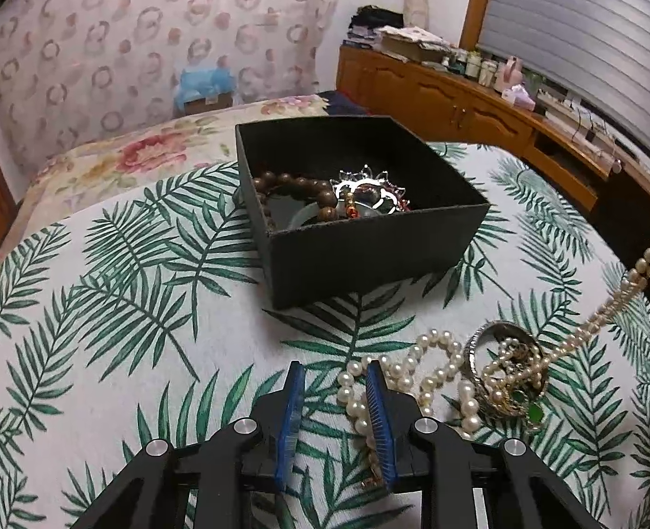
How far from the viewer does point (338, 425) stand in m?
0.119

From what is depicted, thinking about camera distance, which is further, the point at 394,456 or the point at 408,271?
the point at 408,271

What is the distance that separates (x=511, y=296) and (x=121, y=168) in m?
1.082

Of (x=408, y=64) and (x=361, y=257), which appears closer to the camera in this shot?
(x=361, y=257)

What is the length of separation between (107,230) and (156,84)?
1.835 metres

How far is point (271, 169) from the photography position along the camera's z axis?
0.221 m

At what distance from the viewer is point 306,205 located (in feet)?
0.718

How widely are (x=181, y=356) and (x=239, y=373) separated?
0.109 feet

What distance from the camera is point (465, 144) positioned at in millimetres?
355

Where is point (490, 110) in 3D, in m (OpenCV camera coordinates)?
(0.743, -0.733, 1.071)

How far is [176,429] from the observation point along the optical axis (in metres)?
0.108

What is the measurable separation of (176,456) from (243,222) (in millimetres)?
165

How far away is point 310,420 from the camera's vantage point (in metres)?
0.120

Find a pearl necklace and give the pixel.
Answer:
[438,353]

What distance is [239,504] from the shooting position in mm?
47

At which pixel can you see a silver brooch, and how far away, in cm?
(370, 190), 21.7 cm

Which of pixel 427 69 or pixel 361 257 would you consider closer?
pixel 361 257

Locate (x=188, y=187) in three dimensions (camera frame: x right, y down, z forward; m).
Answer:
(-0.115, -0.068, 0.228)

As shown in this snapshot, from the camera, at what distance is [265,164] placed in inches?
8.50

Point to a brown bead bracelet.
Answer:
[287, 182]

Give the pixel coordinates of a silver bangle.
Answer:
[504,368]
